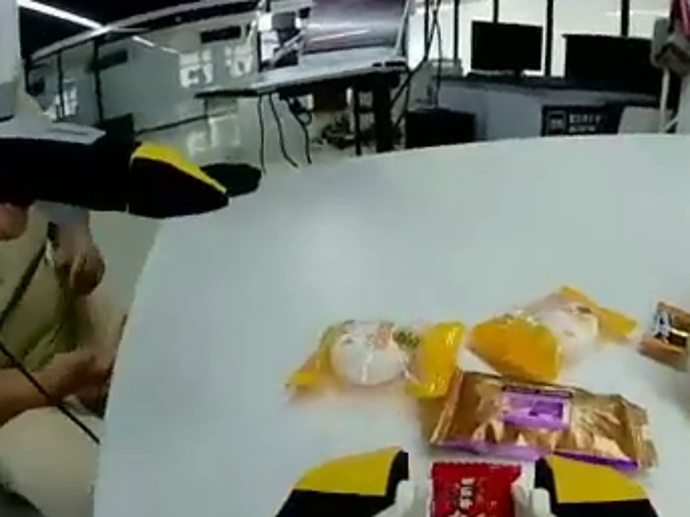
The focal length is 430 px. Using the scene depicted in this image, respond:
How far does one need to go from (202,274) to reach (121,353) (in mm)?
97

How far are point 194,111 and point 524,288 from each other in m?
5.739

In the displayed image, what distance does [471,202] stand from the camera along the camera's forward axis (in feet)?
1.271

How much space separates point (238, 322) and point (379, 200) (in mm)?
213

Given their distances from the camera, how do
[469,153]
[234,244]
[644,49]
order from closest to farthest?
[234,244] → [469,153] → [644,49]

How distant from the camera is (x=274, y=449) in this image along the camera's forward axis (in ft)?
0.526

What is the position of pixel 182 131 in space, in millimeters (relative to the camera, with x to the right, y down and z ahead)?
(-2163, -1563, 5008)

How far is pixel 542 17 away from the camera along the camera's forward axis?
11.644ft

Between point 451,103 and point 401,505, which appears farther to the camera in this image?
point 451,103

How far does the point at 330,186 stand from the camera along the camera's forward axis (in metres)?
0.480

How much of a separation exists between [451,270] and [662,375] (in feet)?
0.493

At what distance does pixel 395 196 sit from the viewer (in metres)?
0.424

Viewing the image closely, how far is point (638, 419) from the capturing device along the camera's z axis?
12.9cm

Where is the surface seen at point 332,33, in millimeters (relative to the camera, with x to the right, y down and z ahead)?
(-48, -437, 756)

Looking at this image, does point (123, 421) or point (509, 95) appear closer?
point (123, 421)

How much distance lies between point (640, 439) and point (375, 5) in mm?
733

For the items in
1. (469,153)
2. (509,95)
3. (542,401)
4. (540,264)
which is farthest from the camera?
(509,95)

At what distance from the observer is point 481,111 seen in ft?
7.735

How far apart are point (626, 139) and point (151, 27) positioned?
586.0 cm

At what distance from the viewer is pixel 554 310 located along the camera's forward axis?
188mm

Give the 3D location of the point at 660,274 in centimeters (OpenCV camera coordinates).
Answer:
(21.1, 1.1, 23.0)

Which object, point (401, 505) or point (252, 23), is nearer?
point (401, 505)

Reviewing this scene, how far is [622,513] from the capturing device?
5.9 cm
